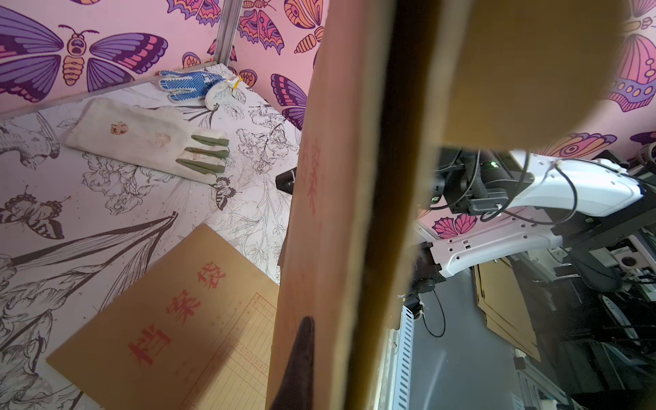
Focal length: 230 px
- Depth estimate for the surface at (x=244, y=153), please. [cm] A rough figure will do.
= 59
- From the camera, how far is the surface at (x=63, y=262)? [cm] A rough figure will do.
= 31
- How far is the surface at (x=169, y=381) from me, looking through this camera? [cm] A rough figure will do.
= 31
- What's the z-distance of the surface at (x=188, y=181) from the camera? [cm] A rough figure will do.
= 47
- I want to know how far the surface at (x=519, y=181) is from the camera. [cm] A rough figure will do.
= 28
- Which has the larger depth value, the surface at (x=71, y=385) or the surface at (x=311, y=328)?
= surface at (x=71, y=385)
